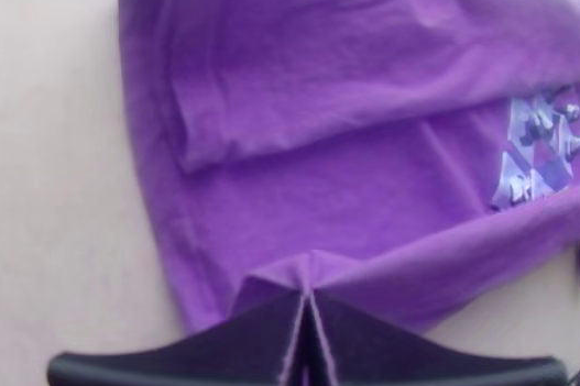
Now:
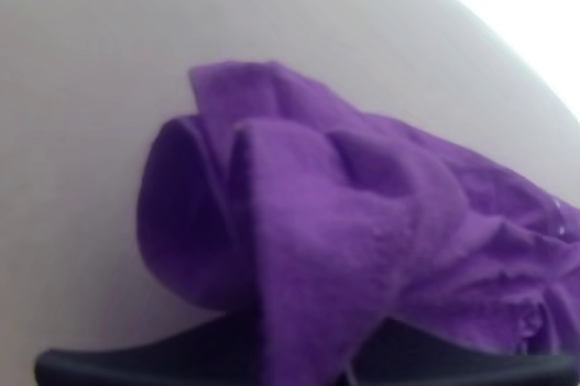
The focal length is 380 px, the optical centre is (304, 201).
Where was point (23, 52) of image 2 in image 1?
out of view
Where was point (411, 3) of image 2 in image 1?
out of view
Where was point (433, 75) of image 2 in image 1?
out of view
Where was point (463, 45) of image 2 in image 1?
out of view
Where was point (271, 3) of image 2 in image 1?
out of view
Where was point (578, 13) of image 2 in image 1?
out of view
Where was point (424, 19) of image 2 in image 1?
out of view
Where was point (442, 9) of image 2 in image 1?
out of view
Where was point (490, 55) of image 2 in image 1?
out of view
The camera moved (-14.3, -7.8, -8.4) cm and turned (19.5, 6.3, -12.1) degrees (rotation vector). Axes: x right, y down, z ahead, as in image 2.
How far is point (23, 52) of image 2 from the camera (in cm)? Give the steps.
Match in image 1: out of view, so can't triangulate
Estimated depth ~ 15.7 cm
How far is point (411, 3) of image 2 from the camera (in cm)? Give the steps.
Match in image 1: out of view, so can't triangulate
Estimated depth ~ 34.5 cm
